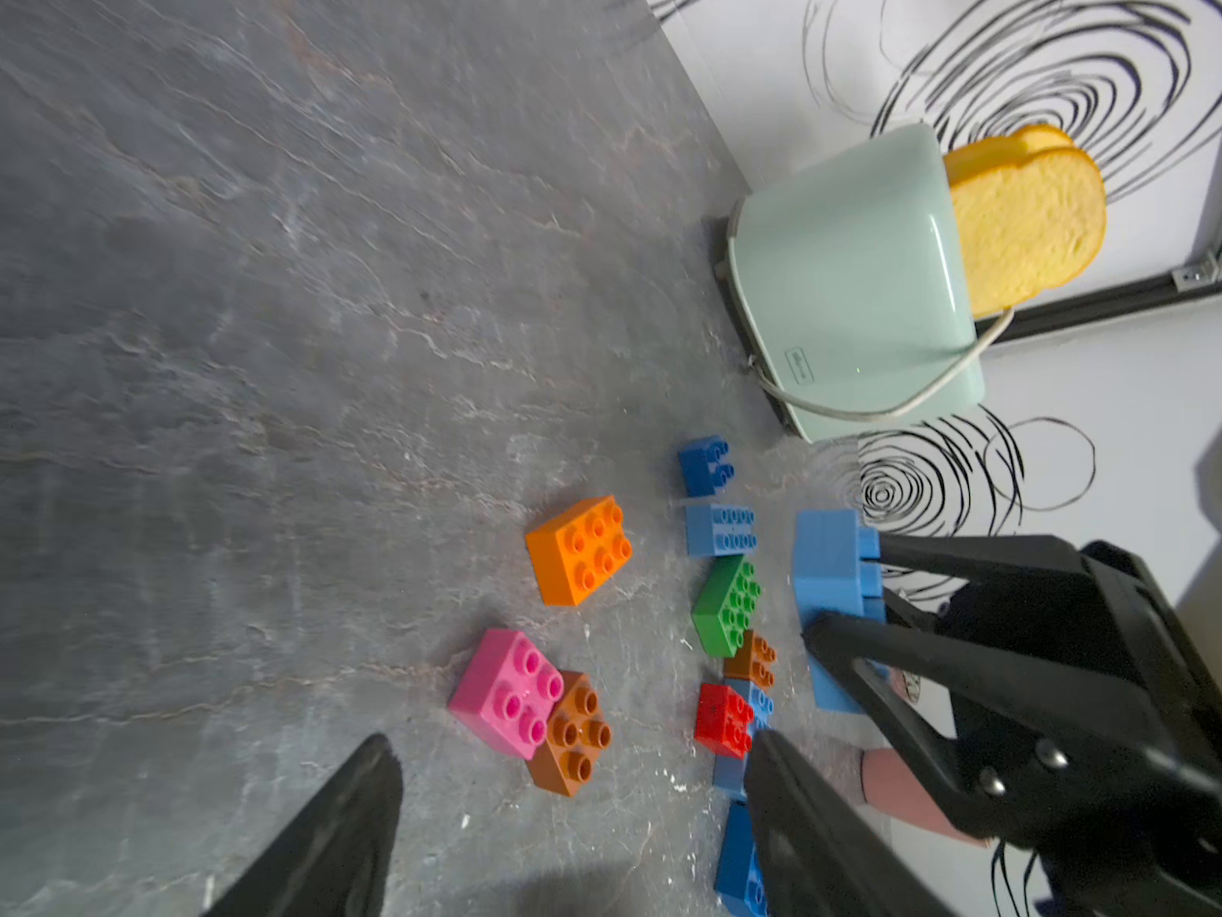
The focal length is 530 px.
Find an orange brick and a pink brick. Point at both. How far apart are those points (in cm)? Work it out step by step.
Orange brick: at (578, 547), depth ≈ 23.0 cm
Pink brick: at (509, 688), depth ≈ 18.9 cm
Difference across the image ≈ 4.7 cm
Depth difference = 23.0 − 18.9 = 4.1 cm
Total distance = √(difference across the image² + depth difference²) = √(4.7² + 4.1²) = 6.2 cm
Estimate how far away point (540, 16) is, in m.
0.305
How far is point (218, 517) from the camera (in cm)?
14.5
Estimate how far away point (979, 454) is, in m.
0.754
